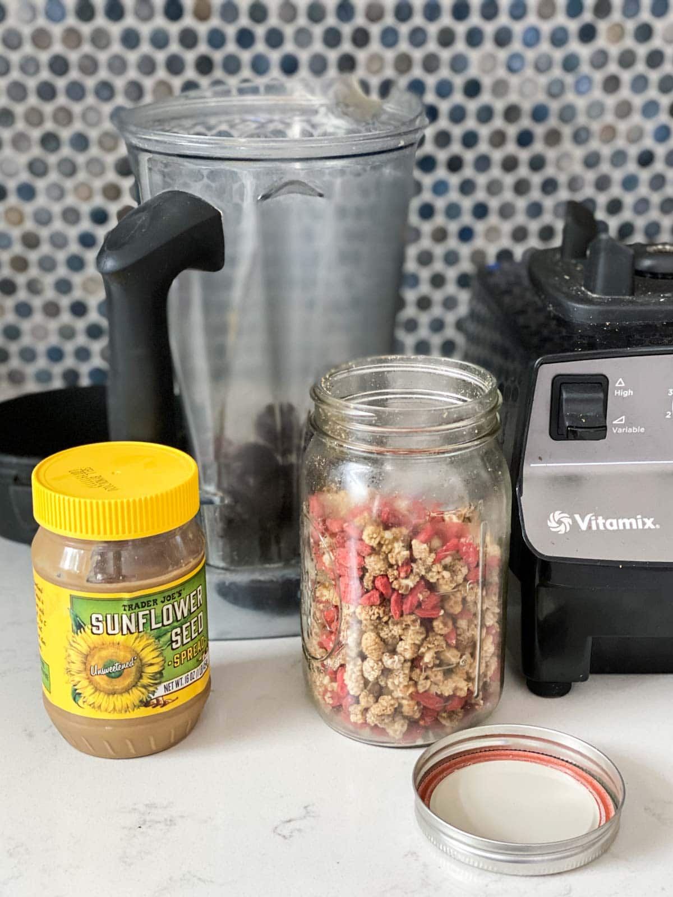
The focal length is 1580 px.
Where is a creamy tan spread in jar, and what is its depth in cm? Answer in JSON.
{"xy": [121, 596], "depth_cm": 68.2}
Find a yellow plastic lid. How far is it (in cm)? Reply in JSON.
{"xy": [115, 491], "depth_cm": 68.3}
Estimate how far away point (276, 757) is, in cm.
71.6
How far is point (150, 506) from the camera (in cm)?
67.7
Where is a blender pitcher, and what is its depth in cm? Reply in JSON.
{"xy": [275, 298], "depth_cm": 79.8}
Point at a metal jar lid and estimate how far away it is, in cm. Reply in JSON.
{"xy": [518, 799], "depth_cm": 68.6}
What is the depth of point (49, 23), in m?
0.933
